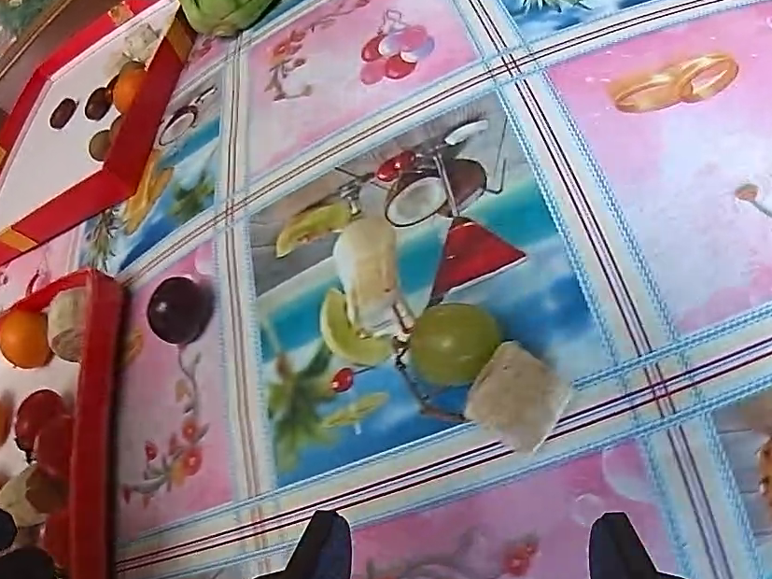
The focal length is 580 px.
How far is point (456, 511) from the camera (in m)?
0.172
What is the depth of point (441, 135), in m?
0.218
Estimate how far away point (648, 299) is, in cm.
17.0
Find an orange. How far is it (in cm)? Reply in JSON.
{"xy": [22, 330], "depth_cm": 25.1}
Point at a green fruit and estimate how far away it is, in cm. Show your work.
Pixel: (453, 338)
Edge pixels: (426, 380), (475, 306)
Apparent span = √((475 - 426)² + (380 - 306)²) = 89 px
Physical span ≈ 2.6 cm
Depth = focal length × physical span / apparent span = 580 × 2.6 / 89 = 16.9 cm
